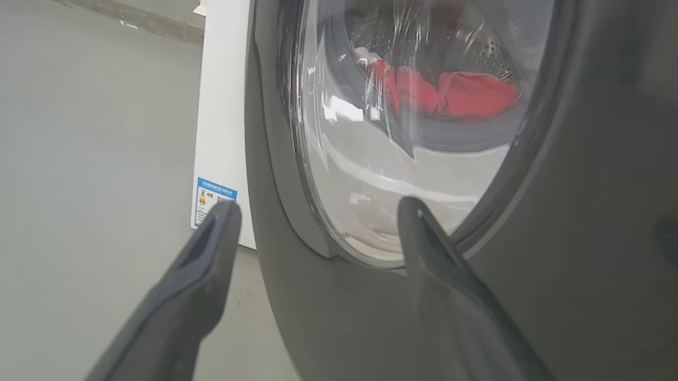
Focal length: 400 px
Input: In terms of depth, which comes first from the camera: the surface at (216, 61) or the surface at (61, 179)?
Output: the surface at (216, 61)
Input: Note to self: check how much farther the surface at (129, 156) is from the camera than the surface at (209, 374).
Output: 247 mm
Input: Estimate the distance from the camera to the surface at (75, 312).
Output: 530 mm
Input: How far off is the surface at (63, 201) from whoever took this picture?
Output: 648 mm
